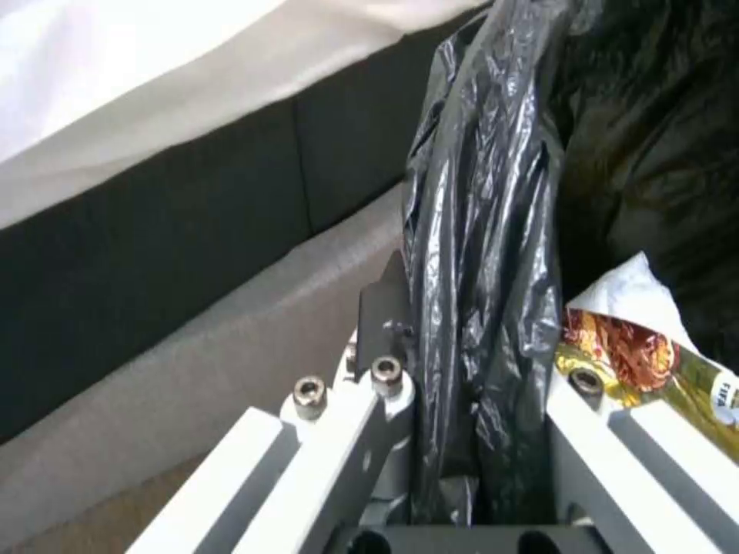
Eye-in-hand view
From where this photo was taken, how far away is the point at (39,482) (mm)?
Roughly 303 millimeters.
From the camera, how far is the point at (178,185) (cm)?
Roughly 26.7 centimeters.
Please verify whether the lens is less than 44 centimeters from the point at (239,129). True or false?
True.
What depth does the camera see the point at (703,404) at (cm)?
Roughly 17.0 centimeters.
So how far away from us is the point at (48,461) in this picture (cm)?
Roughly 29.6 centimeters.
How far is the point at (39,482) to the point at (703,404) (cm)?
Roughly 45.2 centimeters.
